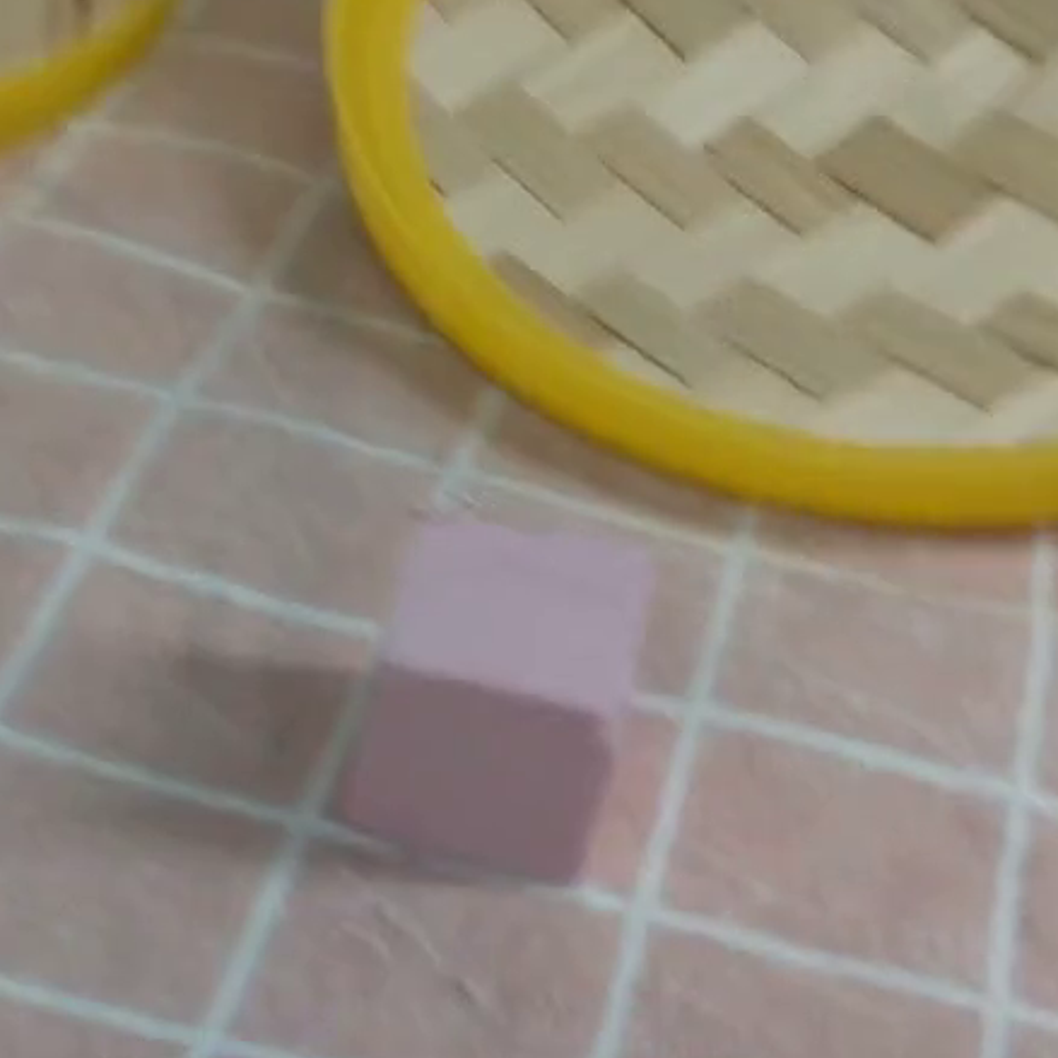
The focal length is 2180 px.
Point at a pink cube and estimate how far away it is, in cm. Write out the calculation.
Pixel: (483, 765)
Edge pixels: (457, 858), (538, 536)
Size in the image = sqrt((538 - 457)^2 + (858 - 536)^2) = 332 px
Real size: about 4.5 cm
Distance = focal length * real size / size in the image = 2180 * 4.5 / 332 = 29.5 cm
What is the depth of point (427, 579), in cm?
28.9
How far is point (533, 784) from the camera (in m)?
0.286
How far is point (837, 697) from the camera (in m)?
0.329
